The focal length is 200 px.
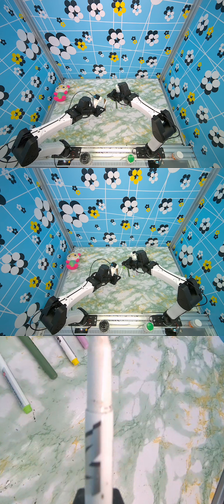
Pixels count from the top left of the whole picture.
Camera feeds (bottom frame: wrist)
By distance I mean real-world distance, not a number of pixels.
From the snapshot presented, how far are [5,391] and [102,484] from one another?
0.206m

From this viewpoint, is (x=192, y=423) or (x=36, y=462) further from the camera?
(x=192, y=423)

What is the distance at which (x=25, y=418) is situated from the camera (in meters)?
0.238

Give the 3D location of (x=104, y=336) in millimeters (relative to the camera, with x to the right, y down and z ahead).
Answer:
(-3, -29, 69)

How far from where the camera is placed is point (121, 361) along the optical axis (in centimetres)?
34.2

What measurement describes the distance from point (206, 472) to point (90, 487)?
1.168 ft

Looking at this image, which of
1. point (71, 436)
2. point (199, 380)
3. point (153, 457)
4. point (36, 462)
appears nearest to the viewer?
point (36, 462)

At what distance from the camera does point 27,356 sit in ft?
0.835

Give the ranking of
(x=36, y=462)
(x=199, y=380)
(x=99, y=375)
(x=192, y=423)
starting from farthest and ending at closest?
(x=199, y=380)
(x=192, y=423)
(x=36, y=462)
(x=99, y=375)

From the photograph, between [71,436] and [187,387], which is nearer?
[71,436]

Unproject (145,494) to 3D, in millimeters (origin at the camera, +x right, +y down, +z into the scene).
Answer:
(46, 94, 306)

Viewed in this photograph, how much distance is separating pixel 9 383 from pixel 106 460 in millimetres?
202

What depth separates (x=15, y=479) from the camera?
0.220 m

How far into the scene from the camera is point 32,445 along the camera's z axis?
236 mm

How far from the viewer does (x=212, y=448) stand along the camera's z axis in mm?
412

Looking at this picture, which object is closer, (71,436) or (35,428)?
(35,428)

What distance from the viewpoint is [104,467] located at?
0.251ft

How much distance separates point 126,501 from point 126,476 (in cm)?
2.9

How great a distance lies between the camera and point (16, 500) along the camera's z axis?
0.713 ft

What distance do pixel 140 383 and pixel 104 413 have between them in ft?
0.955

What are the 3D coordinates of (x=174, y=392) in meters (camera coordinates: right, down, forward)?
(0.120, -0.052, 0.395)

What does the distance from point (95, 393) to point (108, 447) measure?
19 mm

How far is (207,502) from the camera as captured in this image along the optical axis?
0.367 meters
